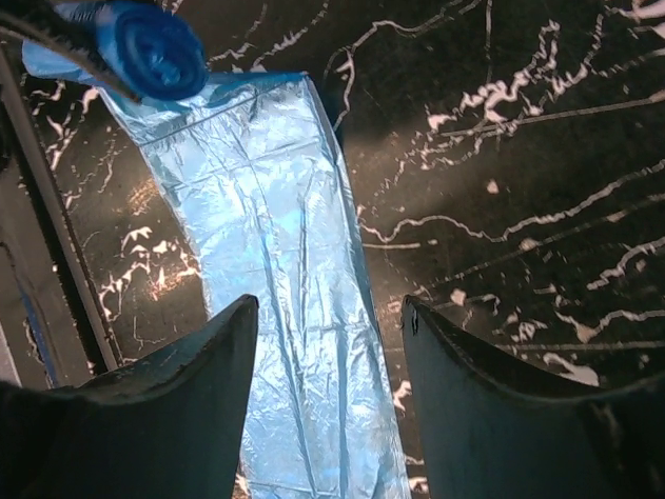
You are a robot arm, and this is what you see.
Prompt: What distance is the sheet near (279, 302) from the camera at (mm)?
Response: 230mm

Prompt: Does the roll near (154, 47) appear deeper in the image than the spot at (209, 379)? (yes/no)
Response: yes

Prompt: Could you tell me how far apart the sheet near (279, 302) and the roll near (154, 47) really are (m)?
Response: 0.140m

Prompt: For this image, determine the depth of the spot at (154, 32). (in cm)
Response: 12.5cm

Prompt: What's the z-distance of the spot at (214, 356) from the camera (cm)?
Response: 9.5cm

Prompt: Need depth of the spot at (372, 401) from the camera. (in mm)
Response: 207mm

